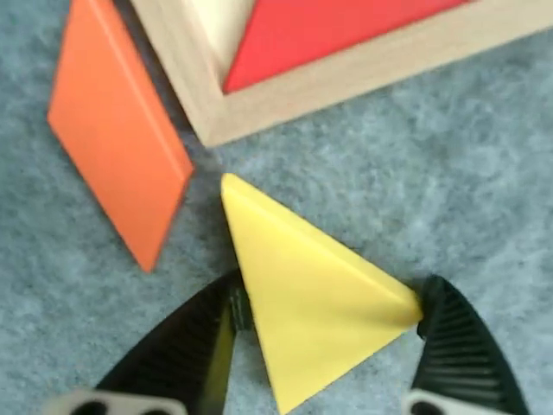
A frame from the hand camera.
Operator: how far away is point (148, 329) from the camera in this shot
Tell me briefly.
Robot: About 137 mm from the camera.
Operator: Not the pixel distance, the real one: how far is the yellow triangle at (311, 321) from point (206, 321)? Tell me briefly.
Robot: Straight line: 30 mm.
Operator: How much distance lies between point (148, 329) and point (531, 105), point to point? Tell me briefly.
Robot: About 134 mm, straight-line.
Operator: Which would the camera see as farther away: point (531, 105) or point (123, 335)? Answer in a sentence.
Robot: The farther one is point (123, 335).
